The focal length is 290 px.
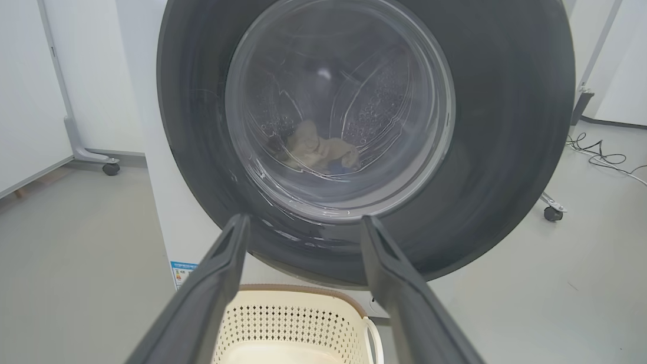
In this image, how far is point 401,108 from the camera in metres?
0.448

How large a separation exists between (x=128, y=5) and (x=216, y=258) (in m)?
0.430

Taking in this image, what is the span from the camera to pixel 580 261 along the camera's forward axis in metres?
0.927

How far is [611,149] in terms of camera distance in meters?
2.072

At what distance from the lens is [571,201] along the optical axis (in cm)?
130.3

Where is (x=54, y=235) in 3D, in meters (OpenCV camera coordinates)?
(-0.813, 0.162, 0.791)

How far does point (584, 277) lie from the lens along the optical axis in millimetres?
866

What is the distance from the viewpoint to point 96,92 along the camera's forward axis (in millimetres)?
1101

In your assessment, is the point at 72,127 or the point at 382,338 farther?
the point at 72,127

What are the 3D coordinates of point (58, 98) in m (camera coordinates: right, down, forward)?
(-1.079, -0.343, 1.061)

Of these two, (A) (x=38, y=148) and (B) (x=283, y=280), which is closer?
(B) (x=283, y=280)

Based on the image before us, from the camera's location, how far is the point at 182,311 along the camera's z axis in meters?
0.065

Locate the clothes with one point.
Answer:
(317, 149)

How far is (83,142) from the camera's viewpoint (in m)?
1.216

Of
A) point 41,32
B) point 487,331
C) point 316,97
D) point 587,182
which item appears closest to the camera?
point 316,97

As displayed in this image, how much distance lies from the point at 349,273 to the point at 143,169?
1132 mm

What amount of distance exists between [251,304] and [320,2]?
0.516m

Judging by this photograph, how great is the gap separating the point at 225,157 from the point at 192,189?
7.3 cm
